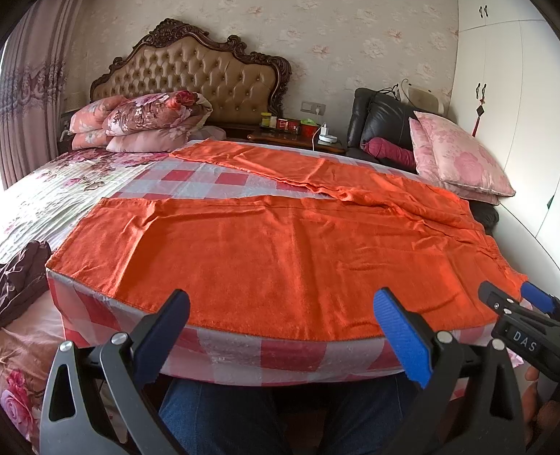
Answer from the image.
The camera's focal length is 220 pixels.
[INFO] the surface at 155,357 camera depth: 6.6 centimeters
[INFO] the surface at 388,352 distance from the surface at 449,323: 8.5 centimeters
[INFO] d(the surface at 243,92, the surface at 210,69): 34.6 centimeters
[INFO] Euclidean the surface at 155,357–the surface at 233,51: 182.5 centimeters
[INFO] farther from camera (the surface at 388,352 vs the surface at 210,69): the surface at 210,69
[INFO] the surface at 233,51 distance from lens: 125.6 centimeters
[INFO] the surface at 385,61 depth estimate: 117.8 centimeters
